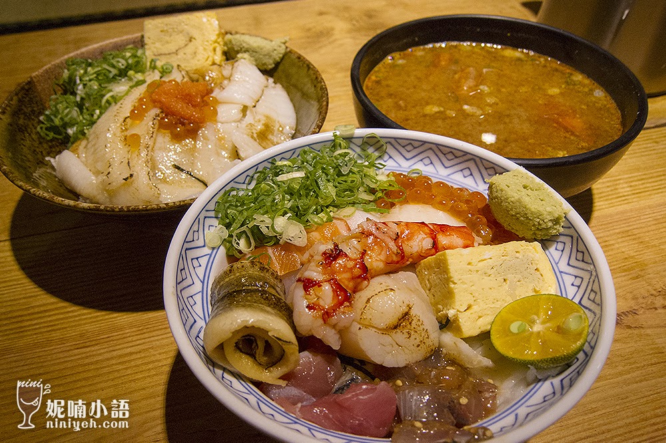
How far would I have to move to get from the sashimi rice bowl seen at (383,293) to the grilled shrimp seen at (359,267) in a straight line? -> I'd say 1.3 centimetres.
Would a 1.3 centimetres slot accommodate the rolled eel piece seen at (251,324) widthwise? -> No.
